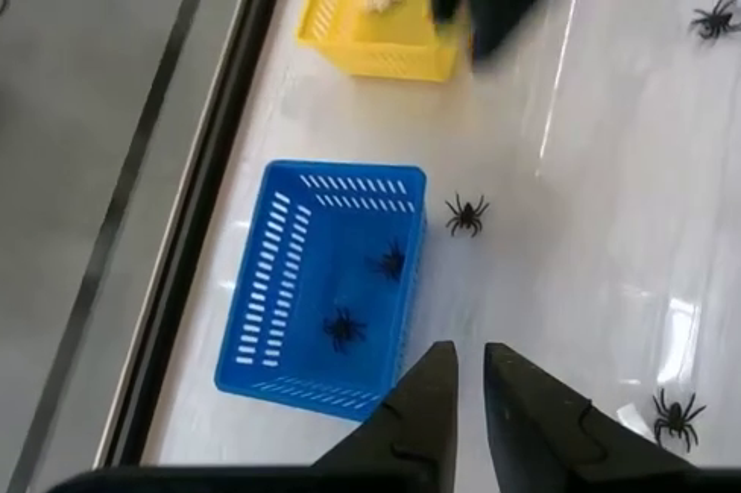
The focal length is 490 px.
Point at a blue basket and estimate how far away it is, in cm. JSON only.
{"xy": [336, 210], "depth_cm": 36.3}
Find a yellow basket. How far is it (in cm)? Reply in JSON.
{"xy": [416, 58], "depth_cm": 33.2}
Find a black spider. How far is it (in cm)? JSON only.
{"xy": [717, 25], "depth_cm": 32.5}
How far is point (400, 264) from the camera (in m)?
0.348
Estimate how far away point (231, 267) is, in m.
0.387
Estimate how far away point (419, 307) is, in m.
0.341
